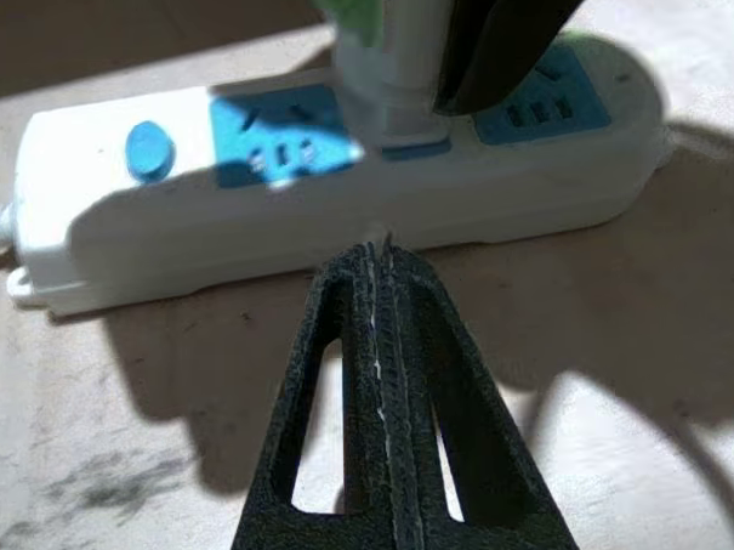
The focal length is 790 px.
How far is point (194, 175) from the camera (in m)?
0.19
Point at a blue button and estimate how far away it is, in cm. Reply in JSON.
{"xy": [151, 148], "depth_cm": 19.1}
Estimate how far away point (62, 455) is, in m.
0.19
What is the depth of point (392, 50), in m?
0.15
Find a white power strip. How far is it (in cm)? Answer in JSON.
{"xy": [193, 188], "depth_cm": 18.6}
